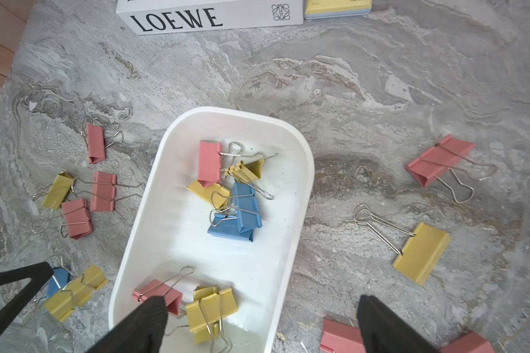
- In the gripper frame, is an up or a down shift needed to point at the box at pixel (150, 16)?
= up
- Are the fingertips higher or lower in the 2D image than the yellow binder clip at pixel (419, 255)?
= lower
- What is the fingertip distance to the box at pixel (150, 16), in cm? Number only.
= 39.2
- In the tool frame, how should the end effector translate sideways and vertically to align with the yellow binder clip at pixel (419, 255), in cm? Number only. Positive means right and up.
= [14.8, -5.7]
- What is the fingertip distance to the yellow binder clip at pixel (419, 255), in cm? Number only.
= 18.4
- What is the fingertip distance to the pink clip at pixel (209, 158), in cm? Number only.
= 19.1
